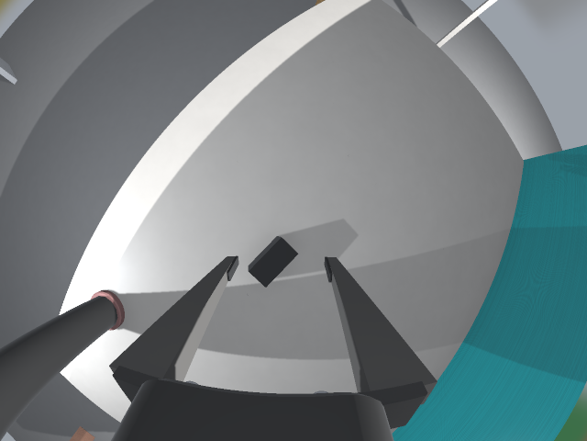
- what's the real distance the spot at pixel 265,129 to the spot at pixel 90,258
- 48.5 cm
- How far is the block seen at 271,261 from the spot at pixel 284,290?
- 10.0 cm
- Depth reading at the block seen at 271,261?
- 39.7 cm
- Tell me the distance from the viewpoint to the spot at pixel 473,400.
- 38.7 cm
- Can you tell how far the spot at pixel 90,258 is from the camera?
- 38.1 cm
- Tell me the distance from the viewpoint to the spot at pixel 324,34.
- 50.6 cm
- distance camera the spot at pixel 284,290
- 46.3 cm
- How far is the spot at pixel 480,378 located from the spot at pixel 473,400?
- 6.9 cm
